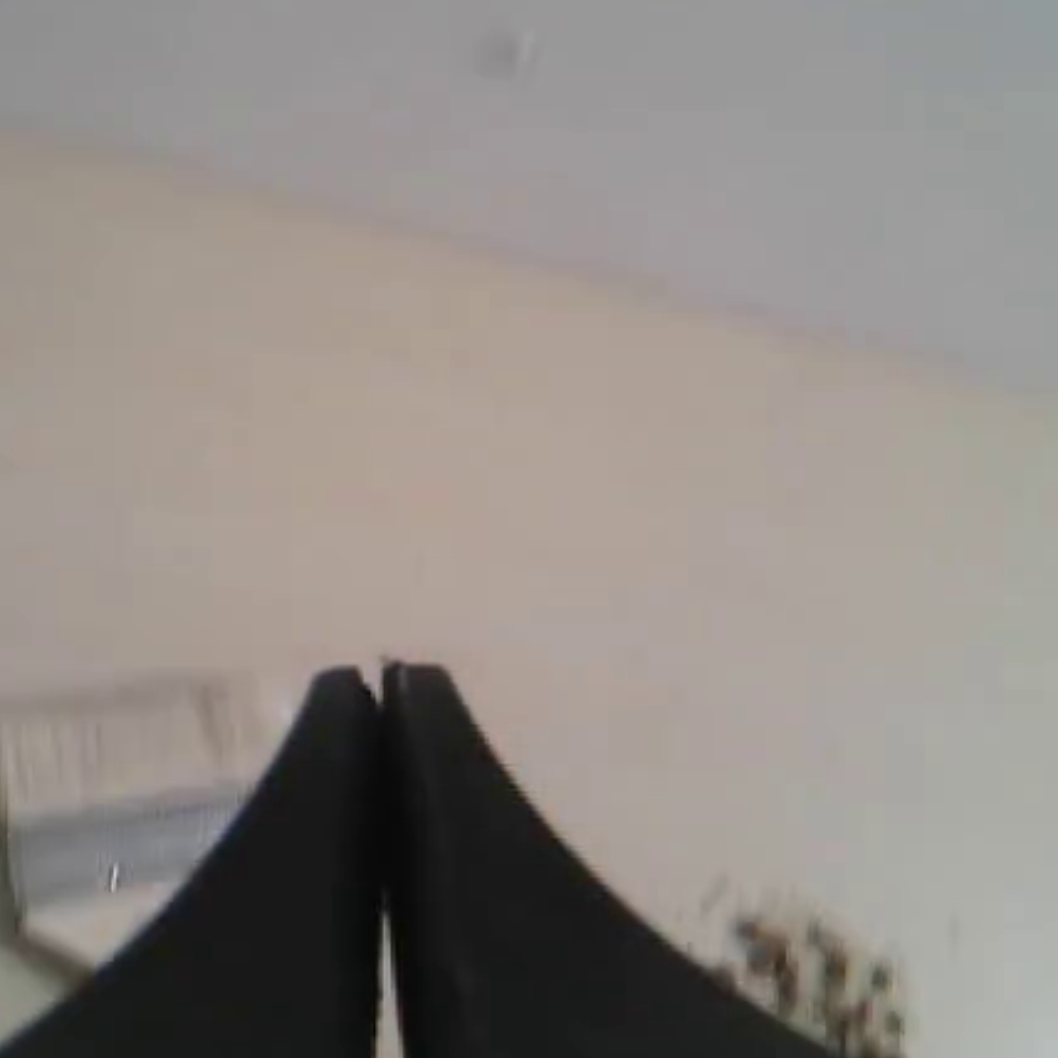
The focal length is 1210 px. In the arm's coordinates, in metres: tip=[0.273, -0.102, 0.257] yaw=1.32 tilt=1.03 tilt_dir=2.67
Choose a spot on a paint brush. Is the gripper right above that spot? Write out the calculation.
Paint brush: pixel (114, 799)
Spot straight below the gripper: below the image
Gap right in the image ≈ 0.016 m
Gap up in the image ≈ 0.086 m
Image right, in the arm's axes = (cos(yaw), sin(yaw)) = (cos(1.32), sin(1.32)) = (0.248, 0.969)
Image up, in the arm's axes = (-sin(yaw), cos(yaw)) = (-0.969, 0.248)
Move = gap right × image right + gap up × image up = 0.016 × (0.248, 0.969) + 0.086 × (-0.969, 0.248) = (-0.079, 0.037) m
Target = tip + move = (0.273, -0.102) + (-0.079, 0.037) = (0.194, -0.065) m
Length of the move = √((-0.079)² + 0.037²) = 0.087 m
Lined up (within 0.02 m)? 0.087 ≥ 0.02, so no
